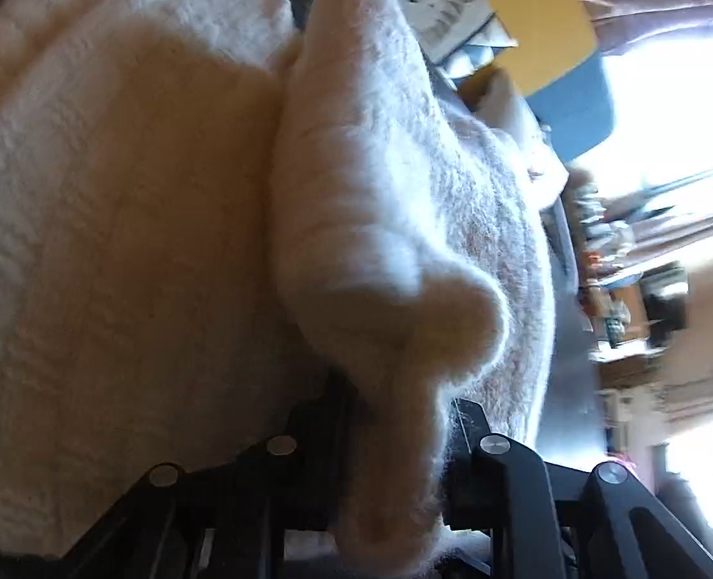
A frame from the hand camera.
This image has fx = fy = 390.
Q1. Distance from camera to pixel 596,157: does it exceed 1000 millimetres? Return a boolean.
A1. True

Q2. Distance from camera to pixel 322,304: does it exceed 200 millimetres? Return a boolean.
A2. False

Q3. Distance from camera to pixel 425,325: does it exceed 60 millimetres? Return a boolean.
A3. True

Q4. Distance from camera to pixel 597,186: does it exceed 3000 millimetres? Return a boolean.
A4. False

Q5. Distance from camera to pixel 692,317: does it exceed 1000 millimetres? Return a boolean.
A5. True

